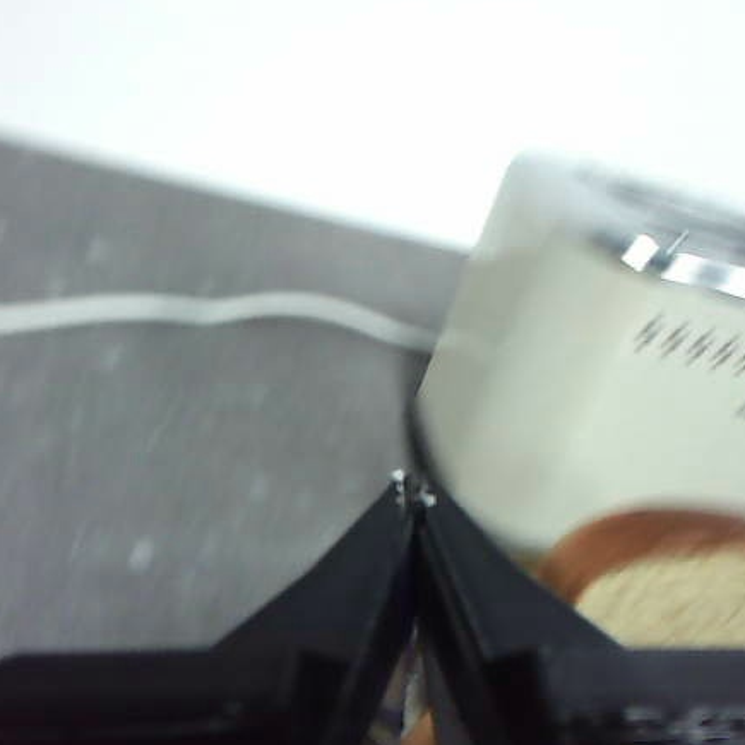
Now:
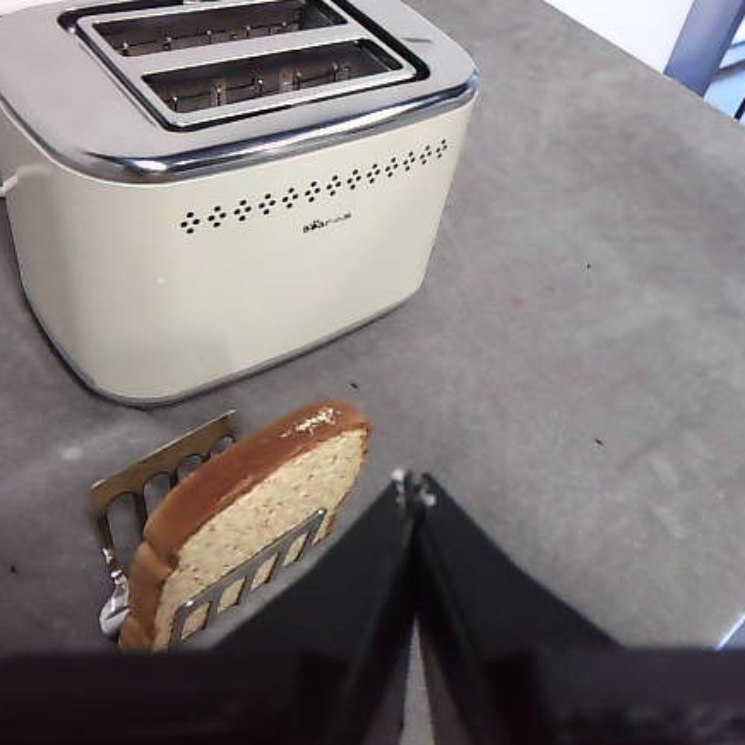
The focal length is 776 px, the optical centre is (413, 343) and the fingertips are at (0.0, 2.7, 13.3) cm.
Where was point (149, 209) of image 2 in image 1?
[614, 306]
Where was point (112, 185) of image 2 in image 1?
[592, 271]
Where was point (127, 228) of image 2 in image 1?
[582, 319]
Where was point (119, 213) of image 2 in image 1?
[583, 300]
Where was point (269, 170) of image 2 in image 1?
[744, 318]
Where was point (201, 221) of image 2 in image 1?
[653, 341]
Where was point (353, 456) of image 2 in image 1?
out of view
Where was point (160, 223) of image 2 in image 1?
[616, 324]
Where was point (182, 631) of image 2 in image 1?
out of view
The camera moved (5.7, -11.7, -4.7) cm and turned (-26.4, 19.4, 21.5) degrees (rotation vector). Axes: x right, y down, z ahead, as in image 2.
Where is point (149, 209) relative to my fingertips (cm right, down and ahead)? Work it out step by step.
In image 1: (614, 306)
Lens distortion: small
Without the rotation = (614, 306) rotated by (26.4, -19.4, -21.5) degrees = (253, -110)
Shift in y = -110 - 209 = -319 px
Pixels from centre = -110 - 343 = -453 px
Depth = (focal length * move down - pixels from centre * move ahead) / shift = (776 * (-11.7) - (-453) * (-4.7)) / (-319) = (-9079.2 - 2129.1) / (-319) = -11208.3 / (-319) = 35.1 cm
Right of the camera = (x - centre x) * depth / focal length = (149 - 413) * 35.1 / 776 = -11.9 cm
Down from the camera = (y - centre y) * depth / focal length = (209 - 343) * 35.1 / 776 = -6.1 cm
From the fingertips = (right, down, depth) - fingertips = (-11.9, -6.1, 35.1) - (0.0, 2.7, 13.3) = (-11.9, -8.8, 21.8) cm
Is that point where the fingertips would close? no
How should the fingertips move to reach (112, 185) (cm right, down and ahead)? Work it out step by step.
In image 1: (592, 271)
Lens distortion: small
Without the rotation = (592, 271) rotated by (26.4, -19.4, -21.5) degrees = (213, -149)
Shift in y = -149 - 185 = -334 px
Pixels from centre = -149 - 343 = -492 px
Depth = (focal length * move down - pixels from centre * move ahead) / shift = (776 * (-11.7) - (-492) * (-4.7)) / (-334) = (-9079.2 - 2312.4) / (-334) = -11391.6 / (-334) = 34.1 cm
Right of the camera = (x - centre x) * depth / focal length = (112 - 413) * 34.1 / 776 = -13.2 cm
Down from the camera = (y - centre y) * depth / focal length = (185 - 343) * 34.1 / 776 = -6.9 cm
From the fingertips = (right, down, depth) - fingertips = (-13.2, -6.9, 34.1) - (0.0, 2.7, 13.3) = (-13.2, -9.6, 20.8) cm
Is that point where the fingertips would close? no
